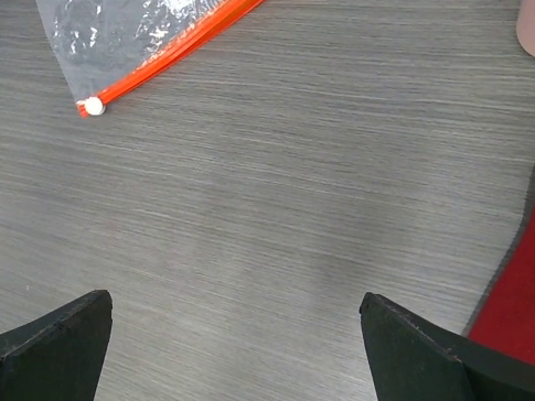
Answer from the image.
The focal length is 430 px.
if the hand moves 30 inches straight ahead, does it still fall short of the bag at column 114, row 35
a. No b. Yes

a

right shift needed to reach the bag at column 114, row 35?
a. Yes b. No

b

